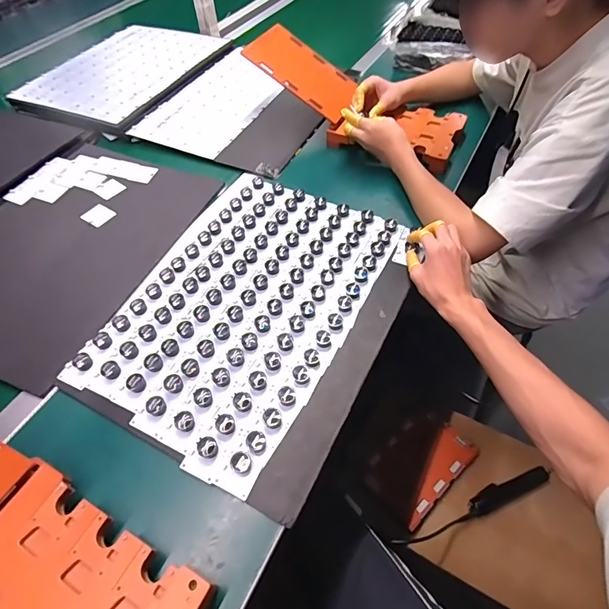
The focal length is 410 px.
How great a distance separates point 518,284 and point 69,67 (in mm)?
1153

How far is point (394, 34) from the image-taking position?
38.84 inches

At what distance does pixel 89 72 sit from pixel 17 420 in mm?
853

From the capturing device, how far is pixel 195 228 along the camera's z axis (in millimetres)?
683

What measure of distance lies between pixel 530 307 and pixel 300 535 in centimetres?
62.5

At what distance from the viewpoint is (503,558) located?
81.5 cm

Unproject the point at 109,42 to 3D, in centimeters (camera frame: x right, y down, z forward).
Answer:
(-51.8, -69.7, 107.7)

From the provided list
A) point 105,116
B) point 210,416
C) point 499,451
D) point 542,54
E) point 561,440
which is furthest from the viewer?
point 499,451

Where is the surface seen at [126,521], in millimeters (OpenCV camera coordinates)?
(-195, 238, 443)

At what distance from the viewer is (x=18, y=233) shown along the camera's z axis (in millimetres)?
703

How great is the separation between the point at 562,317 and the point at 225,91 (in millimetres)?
875

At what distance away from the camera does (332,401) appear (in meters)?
0.513

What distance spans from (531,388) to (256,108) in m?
0.794

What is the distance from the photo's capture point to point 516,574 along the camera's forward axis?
2.621 feet

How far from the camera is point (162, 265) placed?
63.8cm

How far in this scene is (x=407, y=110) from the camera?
85.5cm

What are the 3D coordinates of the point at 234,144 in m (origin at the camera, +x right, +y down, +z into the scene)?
(-0.146, -0.333, 0.845)

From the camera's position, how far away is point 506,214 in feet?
1.845

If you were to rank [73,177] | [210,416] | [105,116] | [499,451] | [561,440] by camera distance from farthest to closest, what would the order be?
[499,451] > [105,116] > [73,177] > [210,416] > [561,440]

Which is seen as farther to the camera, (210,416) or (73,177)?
(73,177)

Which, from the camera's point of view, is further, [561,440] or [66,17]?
[66,17]

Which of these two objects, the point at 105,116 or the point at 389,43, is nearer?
the point at 105,116

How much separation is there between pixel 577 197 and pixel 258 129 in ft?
2.029
